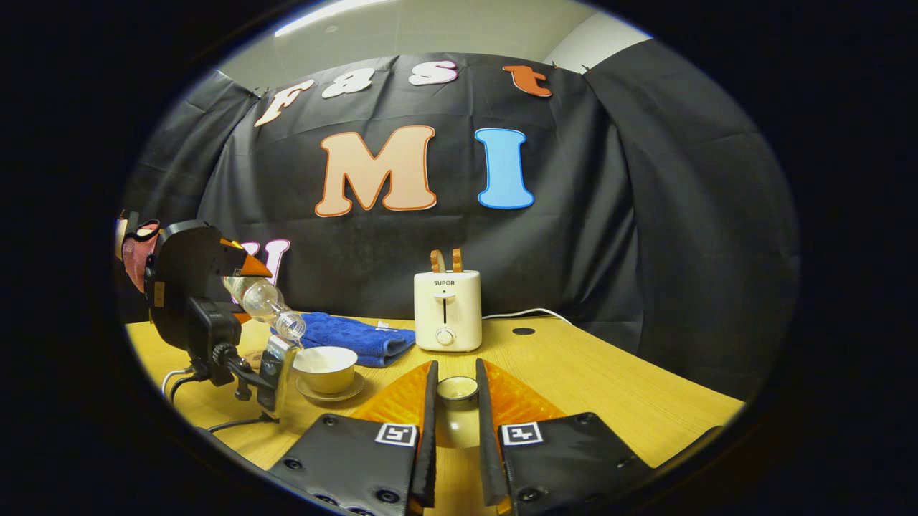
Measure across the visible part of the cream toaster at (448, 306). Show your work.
True span: about 12.7 cm
Opposite edges: (414, 306), (480, 306)
Span in pixels = 480 - 414 = 66 px
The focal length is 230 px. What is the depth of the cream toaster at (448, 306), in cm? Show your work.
Distance = focal length * true span / span in pixels = 230 * 12.7 / 66 = 44.3 cm
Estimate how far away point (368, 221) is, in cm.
64.3
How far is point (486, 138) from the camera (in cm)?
63.8
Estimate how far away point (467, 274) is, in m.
0.415
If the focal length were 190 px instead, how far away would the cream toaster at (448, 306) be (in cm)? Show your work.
Distance = focal length * true span / span in pixels = 190 * 12.7 / 66 = 36.6 cm
